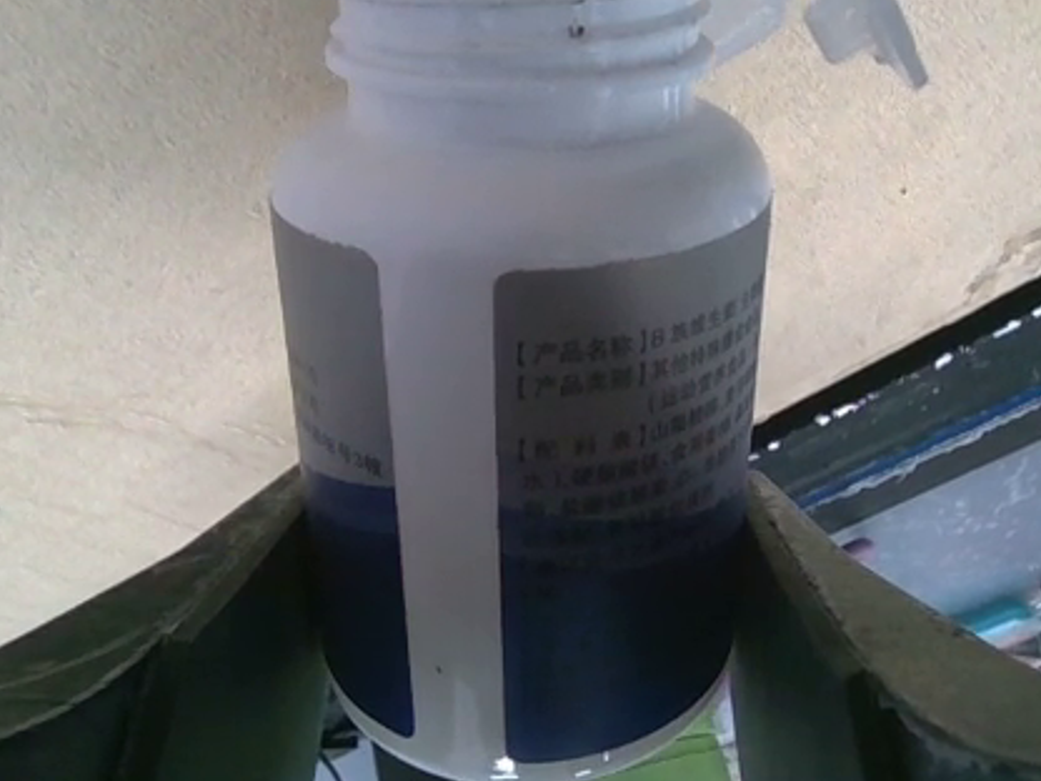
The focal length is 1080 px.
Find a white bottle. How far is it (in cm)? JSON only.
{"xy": [519, 209], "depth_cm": 8.9}
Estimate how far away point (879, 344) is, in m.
0.303
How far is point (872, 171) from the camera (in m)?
0.223
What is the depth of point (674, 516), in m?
0.103
